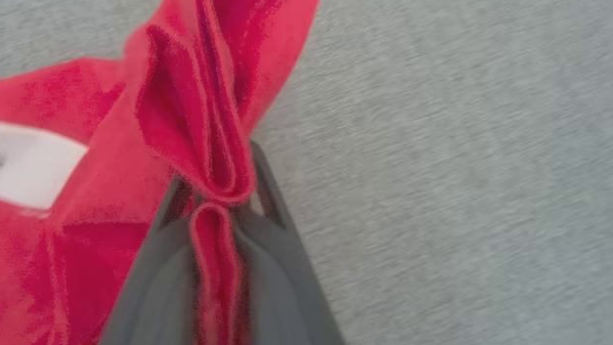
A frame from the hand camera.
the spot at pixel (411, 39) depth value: 18 centimeters
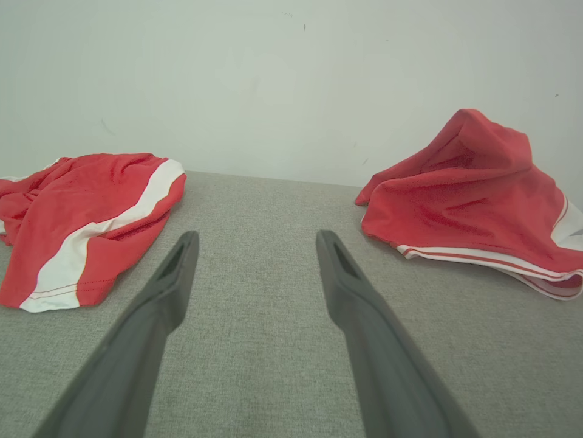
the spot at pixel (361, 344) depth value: 7 centimeters
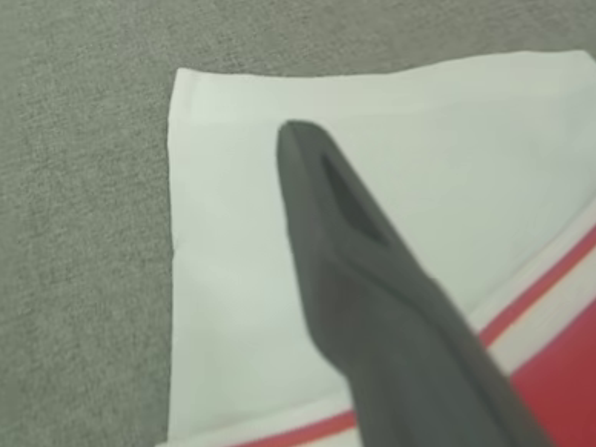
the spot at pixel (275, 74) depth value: 25 centimeters
